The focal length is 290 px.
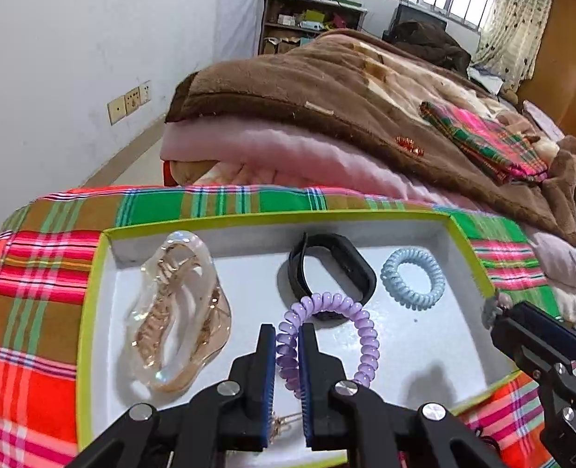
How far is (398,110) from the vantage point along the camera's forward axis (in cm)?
52.1

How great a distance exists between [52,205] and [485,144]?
74.3 centimetres

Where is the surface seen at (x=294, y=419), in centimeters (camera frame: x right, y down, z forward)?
(0.4, 10.2, 13.5)

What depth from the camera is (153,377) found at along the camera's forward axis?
0.113 meters

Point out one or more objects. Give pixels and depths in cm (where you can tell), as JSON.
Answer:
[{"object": "shallow white tray", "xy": [405, 348], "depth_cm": 17.3}, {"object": "blue spiral hair tie", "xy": [412, 278]}, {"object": "purple spiral hair tie", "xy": [359, 322]}, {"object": "black wristband", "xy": [331, 269], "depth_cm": 20.8}]

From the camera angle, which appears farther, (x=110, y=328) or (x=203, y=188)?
(x=203, y=188)

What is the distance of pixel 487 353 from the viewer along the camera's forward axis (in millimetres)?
171

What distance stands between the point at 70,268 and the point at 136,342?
0.109 m

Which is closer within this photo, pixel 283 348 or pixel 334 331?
pixel 283 348

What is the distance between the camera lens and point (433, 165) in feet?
1.330

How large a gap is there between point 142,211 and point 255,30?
2104 mm

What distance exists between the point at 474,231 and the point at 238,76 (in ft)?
1.242

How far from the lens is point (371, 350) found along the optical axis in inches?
4.84

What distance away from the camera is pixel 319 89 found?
414mm

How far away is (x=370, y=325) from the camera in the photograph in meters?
0.130

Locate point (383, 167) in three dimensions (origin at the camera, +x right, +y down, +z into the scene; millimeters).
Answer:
(132, -95, 378)

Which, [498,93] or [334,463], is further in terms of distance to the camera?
[498,93]

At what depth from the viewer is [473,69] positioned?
1699mm
